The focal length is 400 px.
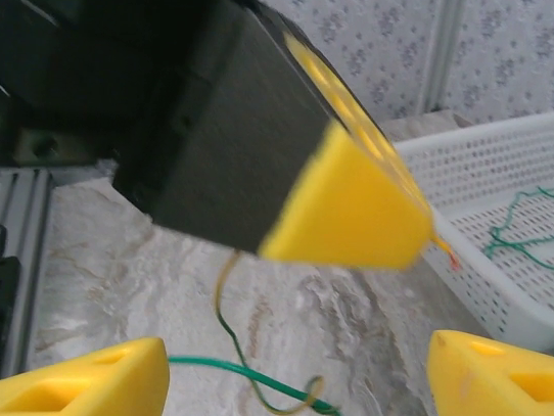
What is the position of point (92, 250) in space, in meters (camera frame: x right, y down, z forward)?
(-0.219, 0.051, 0.483)

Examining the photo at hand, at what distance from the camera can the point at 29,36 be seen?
0.266 feet

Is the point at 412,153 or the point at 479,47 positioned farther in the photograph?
the point at 479,47

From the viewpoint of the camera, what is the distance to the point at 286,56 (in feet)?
0.279

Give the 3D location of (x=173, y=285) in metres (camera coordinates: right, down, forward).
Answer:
(-0.111, 0.083, 0.435)

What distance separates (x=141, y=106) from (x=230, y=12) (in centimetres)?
3.3

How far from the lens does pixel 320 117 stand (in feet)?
0.271

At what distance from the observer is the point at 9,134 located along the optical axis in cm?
9.2

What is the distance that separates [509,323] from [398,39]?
0.571 meters

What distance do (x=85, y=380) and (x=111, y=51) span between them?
6.7cm

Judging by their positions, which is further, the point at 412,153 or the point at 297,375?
the point at 412,153

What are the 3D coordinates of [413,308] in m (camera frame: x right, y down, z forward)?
(0.138, 0.101, 0.397)

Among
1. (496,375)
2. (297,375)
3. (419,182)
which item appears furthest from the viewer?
(419,182)

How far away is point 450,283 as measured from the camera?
399mm

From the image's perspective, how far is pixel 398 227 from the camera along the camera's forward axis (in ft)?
0.306

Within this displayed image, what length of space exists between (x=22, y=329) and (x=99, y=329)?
0.250ft

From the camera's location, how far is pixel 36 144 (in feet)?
0.320

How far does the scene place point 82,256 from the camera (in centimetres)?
47.5

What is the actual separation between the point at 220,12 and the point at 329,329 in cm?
33.8

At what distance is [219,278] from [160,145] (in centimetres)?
34.7

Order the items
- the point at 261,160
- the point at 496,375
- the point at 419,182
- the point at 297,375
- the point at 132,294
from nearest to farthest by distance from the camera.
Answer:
1. the point at 496,375
2. the point at 261,160
3. the point at 297,375
4. the point at 132,294
5. the point at 419,182

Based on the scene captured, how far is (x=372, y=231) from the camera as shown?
0.302 ft

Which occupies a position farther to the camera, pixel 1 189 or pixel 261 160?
pixel 1 189
